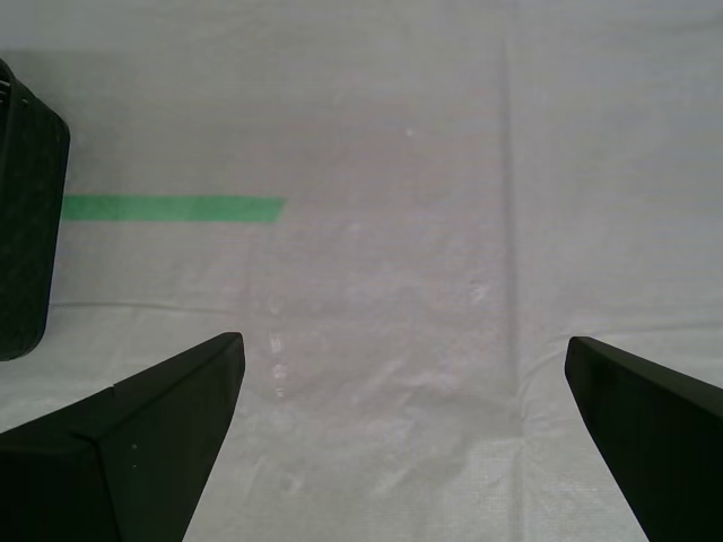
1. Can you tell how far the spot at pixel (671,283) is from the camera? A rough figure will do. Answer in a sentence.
Seen from the camera, the spot at pixel (671,283) lies at a depth of 31 cm.
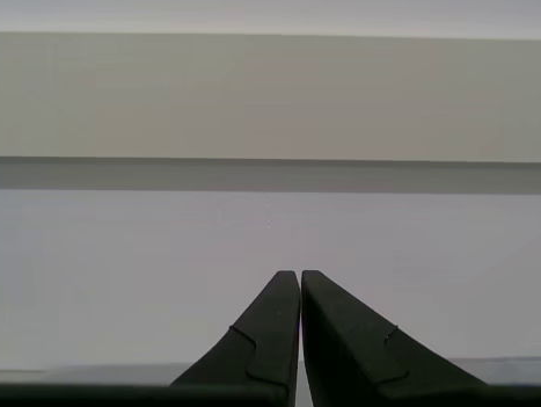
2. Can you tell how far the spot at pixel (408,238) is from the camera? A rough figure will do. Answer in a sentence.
Seen from the camera, the spot at pixel (408,238) lies at a depth of 55 cm.
